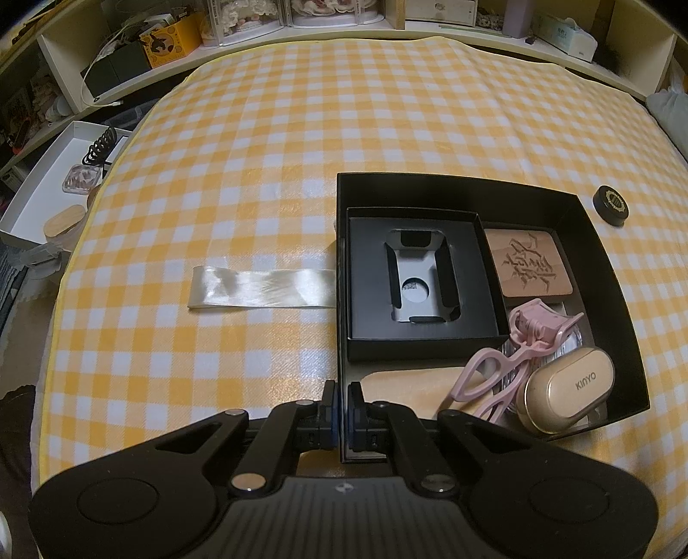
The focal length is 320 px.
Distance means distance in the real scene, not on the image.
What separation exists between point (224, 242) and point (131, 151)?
23.8 centimetres

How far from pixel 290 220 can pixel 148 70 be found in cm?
58.9

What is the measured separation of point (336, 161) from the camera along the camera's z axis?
0.279 metres

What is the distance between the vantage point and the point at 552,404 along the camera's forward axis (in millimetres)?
144

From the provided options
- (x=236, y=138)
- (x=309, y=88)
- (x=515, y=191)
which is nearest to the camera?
(x=515, y=191)

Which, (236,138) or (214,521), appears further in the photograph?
(236,138)

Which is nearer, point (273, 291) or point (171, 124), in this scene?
point (273, 291)

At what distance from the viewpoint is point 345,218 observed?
0.210 meters

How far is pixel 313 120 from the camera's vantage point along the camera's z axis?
307 millimetres

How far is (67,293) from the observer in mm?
224

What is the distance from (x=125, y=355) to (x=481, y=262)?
27.5 centimetres

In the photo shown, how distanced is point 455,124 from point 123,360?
0.408 meters

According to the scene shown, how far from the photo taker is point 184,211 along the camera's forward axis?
0.857ft

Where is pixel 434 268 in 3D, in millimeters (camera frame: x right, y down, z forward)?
(65, -31, 216)

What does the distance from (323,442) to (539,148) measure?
401 millimetres

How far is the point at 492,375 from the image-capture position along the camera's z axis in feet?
0.557

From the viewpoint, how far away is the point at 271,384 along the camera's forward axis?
206 mm

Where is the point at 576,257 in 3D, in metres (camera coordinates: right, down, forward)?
(0.189, -0.045, 0.206)

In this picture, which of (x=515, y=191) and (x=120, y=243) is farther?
(x=120, y=243)

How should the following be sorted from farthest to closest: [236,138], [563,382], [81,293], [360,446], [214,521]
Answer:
[236,138]
[81,293]
[563,382]
[360,446]
[214,521]

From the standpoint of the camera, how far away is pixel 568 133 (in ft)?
1.028

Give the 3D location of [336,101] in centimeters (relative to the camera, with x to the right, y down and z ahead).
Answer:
(-0.8, -25.4, 32.3)

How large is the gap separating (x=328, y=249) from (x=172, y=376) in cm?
15.2
